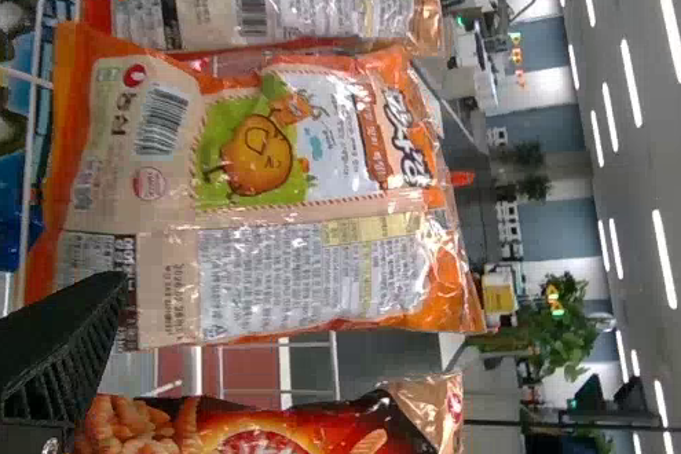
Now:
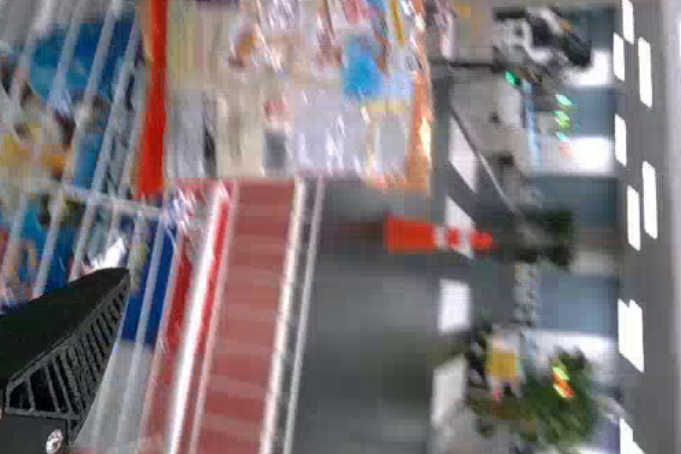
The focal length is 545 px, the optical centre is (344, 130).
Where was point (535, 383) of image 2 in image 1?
[532, 311]
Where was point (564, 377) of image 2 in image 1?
[558, 299]
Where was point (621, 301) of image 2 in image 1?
[599, 220]
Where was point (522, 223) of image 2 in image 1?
[494, 162]
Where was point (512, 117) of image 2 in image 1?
[469, 60]
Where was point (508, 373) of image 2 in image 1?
[504, 308]
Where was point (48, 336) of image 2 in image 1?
on the gripper
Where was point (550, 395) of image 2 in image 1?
[548, 319]
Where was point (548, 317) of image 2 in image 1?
[533, 248]
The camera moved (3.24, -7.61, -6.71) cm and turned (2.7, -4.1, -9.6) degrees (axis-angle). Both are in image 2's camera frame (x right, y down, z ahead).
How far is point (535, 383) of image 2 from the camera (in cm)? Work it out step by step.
In image 1: (532, 311)
Lens distortion: small
Without the rotation = (532, 311) rotated by (-2.7, 4.1, 9.6) degrees = (544, 379)
Parallax in x = 544 - 535 = 9 px, too small to triangulate
Estimated depth ~ 560.9 cm
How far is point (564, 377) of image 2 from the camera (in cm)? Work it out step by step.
In image 1: (558, 299)
Lens distortion: small
Without the rotation = (558, 299) rotated by (-2.7, 4.1, 9.6) degrees = (573, 372)
Parallax in x = 573 - 564 = 9 px, too small to triangulate
Estimated depth ~ 563.6 cm
